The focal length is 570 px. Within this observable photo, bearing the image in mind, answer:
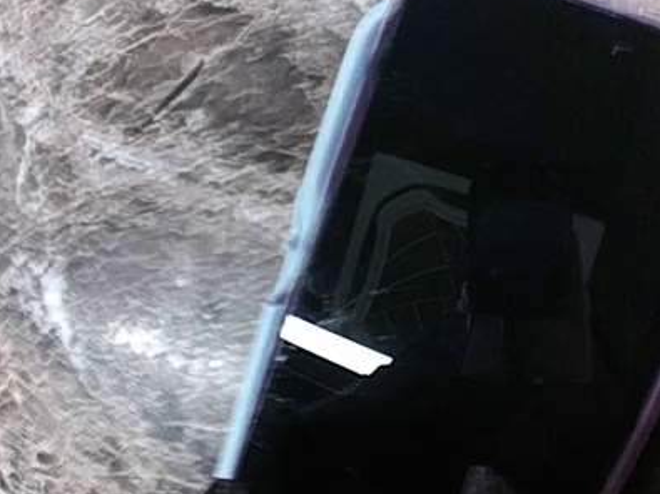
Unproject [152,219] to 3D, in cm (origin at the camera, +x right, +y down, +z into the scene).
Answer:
(-4.2, -0.6, 13.0)

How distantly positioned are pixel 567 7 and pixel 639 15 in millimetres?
18

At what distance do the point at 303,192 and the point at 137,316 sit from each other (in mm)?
50

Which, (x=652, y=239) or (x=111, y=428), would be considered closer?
(x=652, y=239)

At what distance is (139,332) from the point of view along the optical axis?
0.431 ft

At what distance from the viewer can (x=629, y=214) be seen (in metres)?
0.100

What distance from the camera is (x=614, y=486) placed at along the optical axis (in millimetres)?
101

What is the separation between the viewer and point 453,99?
10.8 centimetres

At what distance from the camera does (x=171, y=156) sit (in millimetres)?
129

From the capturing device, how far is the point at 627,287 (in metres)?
0.100

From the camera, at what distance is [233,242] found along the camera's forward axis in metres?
0.126

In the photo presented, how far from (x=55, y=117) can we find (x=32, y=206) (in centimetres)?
2.4

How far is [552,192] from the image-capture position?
0.353ft

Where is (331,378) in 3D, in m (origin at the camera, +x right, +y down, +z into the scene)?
(0.000, 0.026, 0.113)

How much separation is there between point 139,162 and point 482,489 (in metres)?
0.103

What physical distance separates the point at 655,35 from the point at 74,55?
141mm

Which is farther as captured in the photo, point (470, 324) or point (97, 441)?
point (97, 441)

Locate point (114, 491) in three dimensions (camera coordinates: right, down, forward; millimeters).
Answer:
(-57, 64, 134)

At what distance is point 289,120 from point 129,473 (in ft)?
0.315

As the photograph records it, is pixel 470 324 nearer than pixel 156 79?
Yes

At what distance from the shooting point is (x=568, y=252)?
10.3cm
